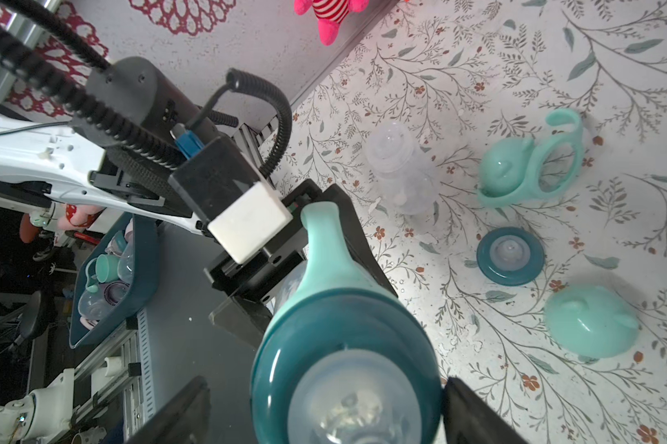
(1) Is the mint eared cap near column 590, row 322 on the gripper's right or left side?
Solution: Right
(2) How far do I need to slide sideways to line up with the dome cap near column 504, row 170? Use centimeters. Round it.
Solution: Right by 21 centimeters
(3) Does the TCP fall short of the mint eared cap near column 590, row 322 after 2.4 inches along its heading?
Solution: Yes
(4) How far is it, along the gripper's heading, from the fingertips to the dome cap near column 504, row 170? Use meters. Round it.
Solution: 0.26 meters
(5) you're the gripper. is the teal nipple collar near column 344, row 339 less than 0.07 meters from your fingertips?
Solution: Yes
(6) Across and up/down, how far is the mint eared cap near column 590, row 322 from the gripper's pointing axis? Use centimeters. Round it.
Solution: Right by 24 centimeters, down by 9 centimeters
